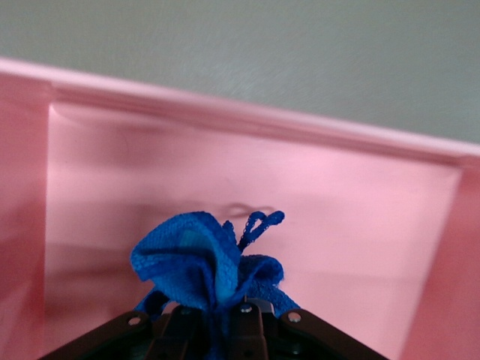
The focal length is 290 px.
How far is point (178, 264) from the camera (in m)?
0.121
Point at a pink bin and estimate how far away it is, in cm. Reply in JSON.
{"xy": [106, 157], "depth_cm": 19.1}
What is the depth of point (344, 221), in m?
0.218
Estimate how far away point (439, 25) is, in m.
0.192
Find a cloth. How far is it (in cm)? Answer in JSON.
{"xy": [192, 259], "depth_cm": 12.1}
